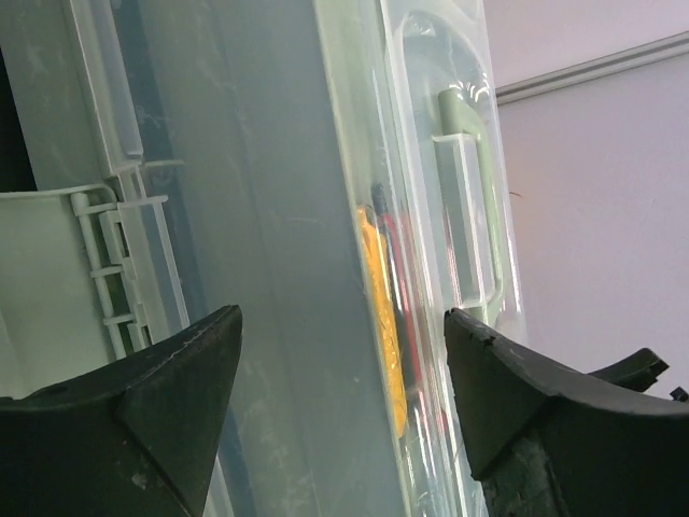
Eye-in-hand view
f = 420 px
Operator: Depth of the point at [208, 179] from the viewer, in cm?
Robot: 15.6 cm
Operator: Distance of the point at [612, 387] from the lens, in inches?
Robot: 3.2 in
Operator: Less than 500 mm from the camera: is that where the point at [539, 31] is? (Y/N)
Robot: N
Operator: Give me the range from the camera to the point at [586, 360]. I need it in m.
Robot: 0.794 m
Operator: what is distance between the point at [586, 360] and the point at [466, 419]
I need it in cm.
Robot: 80.6 cm
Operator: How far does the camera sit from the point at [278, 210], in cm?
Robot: 14.9 cm
